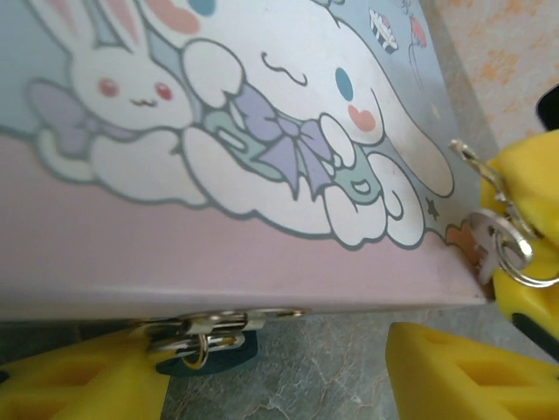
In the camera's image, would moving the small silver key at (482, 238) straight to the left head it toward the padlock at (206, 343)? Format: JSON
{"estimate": "yes"}
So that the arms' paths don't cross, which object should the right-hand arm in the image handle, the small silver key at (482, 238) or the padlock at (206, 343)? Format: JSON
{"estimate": "the small silver key"}
